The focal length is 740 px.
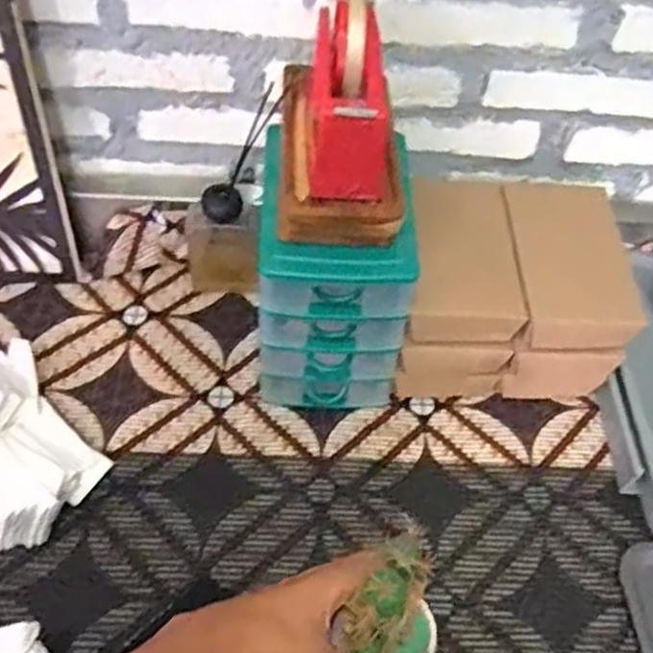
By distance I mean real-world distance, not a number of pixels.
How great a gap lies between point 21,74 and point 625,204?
2.203 ft

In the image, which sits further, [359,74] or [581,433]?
[581,433]

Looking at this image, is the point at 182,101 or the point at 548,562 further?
the point at 182,101

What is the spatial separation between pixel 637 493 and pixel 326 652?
391 millimetres

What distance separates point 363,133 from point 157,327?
37.1 centimetres

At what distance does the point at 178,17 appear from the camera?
27.55 inches

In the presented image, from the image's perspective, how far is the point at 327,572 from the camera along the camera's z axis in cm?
52.6

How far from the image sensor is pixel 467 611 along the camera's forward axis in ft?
2.132

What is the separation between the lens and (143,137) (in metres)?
0.810

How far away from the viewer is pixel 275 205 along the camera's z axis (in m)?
0.633

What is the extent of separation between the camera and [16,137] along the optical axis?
74.0cm

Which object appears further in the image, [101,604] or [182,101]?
[182,101]

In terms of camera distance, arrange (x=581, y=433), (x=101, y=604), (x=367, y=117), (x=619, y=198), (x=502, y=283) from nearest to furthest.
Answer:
(x=367, y=117) → (x=101, y=604) → (x=502, y=283) → (x=581, y=433) → (x=619, y=198)

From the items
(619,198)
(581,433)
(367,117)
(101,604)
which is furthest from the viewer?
(619,198)

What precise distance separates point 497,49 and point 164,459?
1.686 feet

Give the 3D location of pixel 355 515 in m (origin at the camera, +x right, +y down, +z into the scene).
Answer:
(0.028, 0.181, 0.700)

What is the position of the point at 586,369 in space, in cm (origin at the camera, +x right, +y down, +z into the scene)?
(26.4, 4.4, 74.8)

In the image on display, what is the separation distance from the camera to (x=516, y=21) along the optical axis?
2.305 ft

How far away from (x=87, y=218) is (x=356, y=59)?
15.19 inches

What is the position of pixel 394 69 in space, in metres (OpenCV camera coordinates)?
(0.066, -0.249, 0.734)

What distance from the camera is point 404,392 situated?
0.756 m

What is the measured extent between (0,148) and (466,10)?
1.536 feet

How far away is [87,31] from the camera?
0.712m
